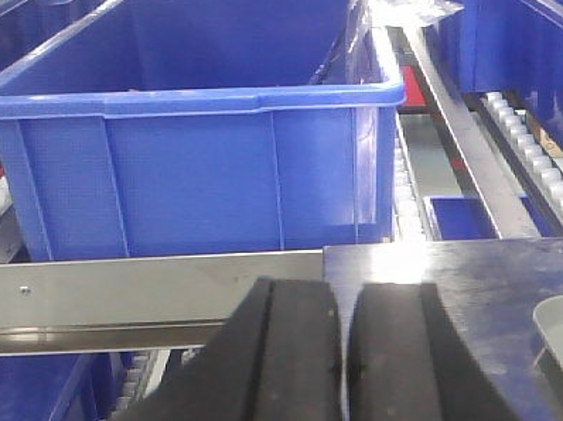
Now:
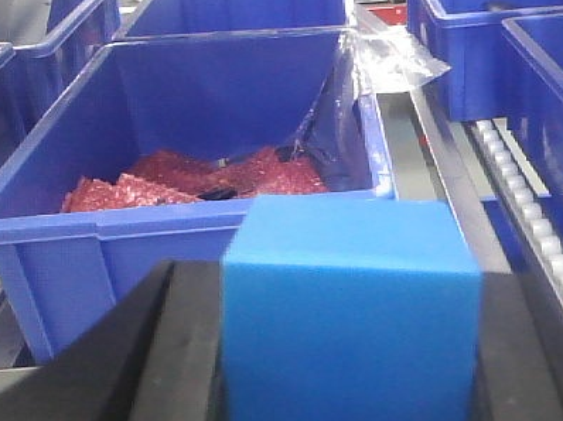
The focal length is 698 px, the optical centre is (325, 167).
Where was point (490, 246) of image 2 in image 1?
[499, 180]
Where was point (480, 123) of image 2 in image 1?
[490, 94]
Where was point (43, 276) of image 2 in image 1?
[45, 160]
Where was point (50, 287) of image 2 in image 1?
[52, 173]
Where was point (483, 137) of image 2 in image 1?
[492, 106]
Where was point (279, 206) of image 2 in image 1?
moved
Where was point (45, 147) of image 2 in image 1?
[56, 59]
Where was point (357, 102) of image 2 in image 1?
[367, 34]
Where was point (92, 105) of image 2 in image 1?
[104, 40]
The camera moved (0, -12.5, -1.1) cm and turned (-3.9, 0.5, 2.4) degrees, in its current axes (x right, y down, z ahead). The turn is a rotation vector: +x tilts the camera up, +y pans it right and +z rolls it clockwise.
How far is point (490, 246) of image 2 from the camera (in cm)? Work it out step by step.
In image 1: (499, 180)
Lens distortion: small
Without the rotation = (499, 180) rotated by (3.9, -0.5, -2.4) degrees = (492, 125)
Parallax in y = 125 - 246 = -121 px
Pixels from centre = 125 - 167 = -42 px
Depth = (focal length * move down - pixels from centre * move ahead) / parallax = (698 * (-12.5) - (-42) * (-1.1)) / (-121) = (-8725 - 46.2) / (-121) = -8771.2 / (-121) = 72.5 cm
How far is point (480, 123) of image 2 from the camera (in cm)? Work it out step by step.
In image 1: (490, 94)
Lens distortion: small
Without the rotation = (490, 94) rotated by (3.9, -0.5, -2.4) degrees = (481, 39)
Parallax in y = 39 - 123 = -84 px
Pixels from centre = 39 - 167 = -128 px
Depth = (focal length * move down - pixels from centre * move ahead) / parallax = (698 * (-12.5) - (-128) * (-1.1)) / (-84) = (-8725 - 140.8) / (-84) = -8865.8 / (-84) = 105.5 cm
